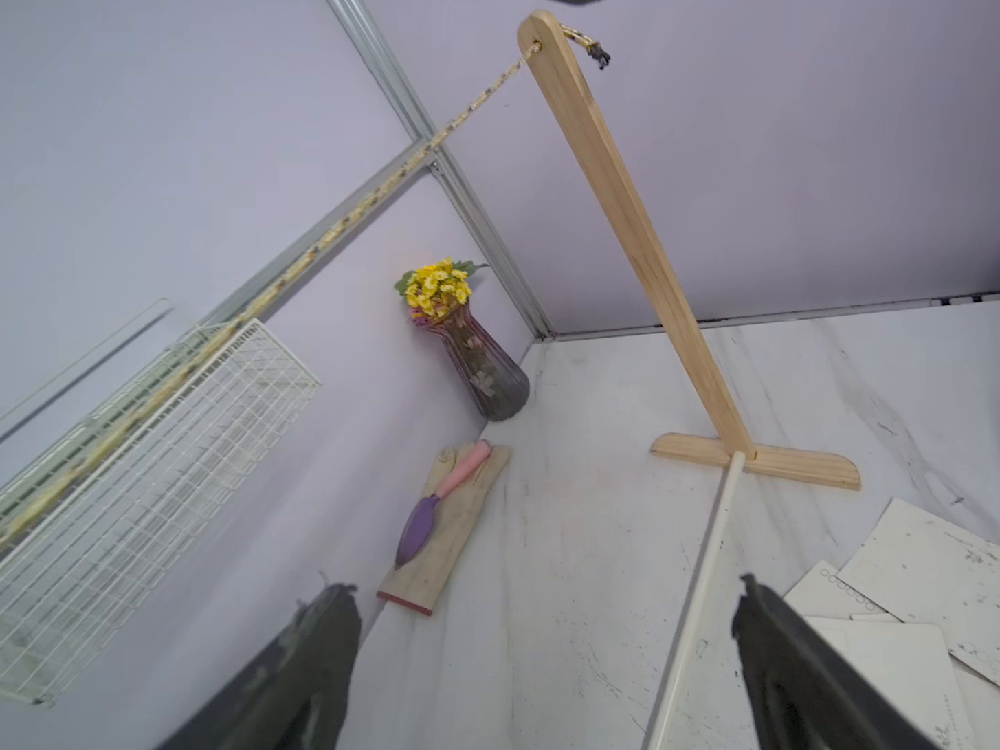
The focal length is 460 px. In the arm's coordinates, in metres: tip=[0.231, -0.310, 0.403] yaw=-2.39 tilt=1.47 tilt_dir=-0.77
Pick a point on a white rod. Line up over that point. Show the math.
White rod: pixel (704, 571)
Spot straight below the gripper: below the picture
Error right in the picture ≈ -0.017 m
Error up in the picture ≈ 0.213 m
Picture right, in the arm's axes = (cos(yaw), sin(yaw)) = (cos(-2.39), sin(-2.39)) = (-0.731, -0.683)
Picture up, in the arm's axes = (-sin(yaw), cos(yaw)) = (0.683, -0.731)
Move = error right × picture right + error up × picture up = -0.017 × (-0.731, -0.683) + 0.213 × (0.683, -0.731) = (0.158, -0.144) m
Goal = tip + move = (0.231, -0.310) + (0.158, -0.144) = (0.389, -0.454) m
Length of the move = √(0.158² + (-0.144)²) = 0.214 m
Lined up before moving (within 0.02 m)? 0.214 ≥ 0.02, so no
